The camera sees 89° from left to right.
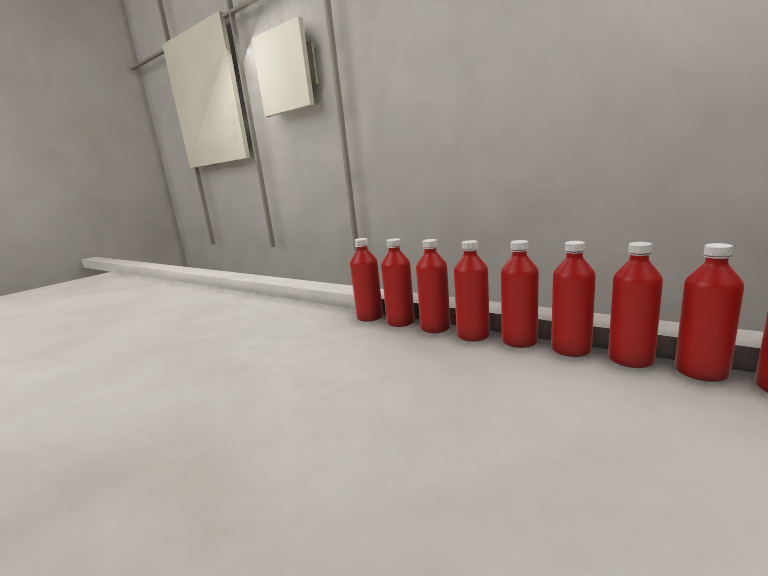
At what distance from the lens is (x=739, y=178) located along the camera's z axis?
1.10 m

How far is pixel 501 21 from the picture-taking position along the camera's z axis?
52.56 inches

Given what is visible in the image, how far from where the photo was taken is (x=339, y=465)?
0.54 m

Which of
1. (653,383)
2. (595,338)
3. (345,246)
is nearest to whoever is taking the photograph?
(653,383)

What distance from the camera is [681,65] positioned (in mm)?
1101

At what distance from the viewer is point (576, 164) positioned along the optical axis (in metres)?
1.32

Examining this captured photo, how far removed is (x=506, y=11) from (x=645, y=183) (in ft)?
2.40

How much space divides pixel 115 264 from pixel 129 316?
1107 millimetres

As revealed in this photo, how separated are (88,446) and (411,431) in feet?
1.72

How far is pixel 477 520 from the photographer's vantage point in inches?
17.09

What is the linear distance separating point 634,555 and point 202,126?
8.823 ft

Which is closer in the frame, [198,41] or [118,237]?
[198,41]

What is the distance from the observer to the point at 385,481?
0.50 m

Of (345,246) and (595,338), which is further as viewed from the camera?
(345,246)

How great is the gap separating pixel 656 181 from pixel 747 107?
10.17 inches

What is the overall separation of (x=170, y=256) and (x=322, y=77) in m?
1.94

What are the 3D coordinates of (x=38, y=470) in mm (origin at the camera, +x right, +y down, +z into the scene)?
(-521, 275, 592)

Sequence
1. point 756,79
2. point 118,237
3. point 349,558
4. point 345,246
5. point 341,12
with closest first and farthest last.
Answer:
point 349,558, point 756,79, point 341,12, point 345,246, point 118,237

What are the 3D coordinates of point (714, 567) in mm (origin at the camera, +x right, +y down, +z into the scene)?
(304, 257, 362)

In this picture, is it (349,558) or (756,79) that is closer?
(349,558)

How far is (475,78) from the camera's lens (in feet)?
4.71

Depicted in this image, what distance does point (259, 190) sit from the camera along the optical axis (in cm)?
234.1

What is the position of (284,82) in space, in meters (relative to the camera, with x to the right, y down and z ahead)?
(-0.477, -0.984, 1.881)
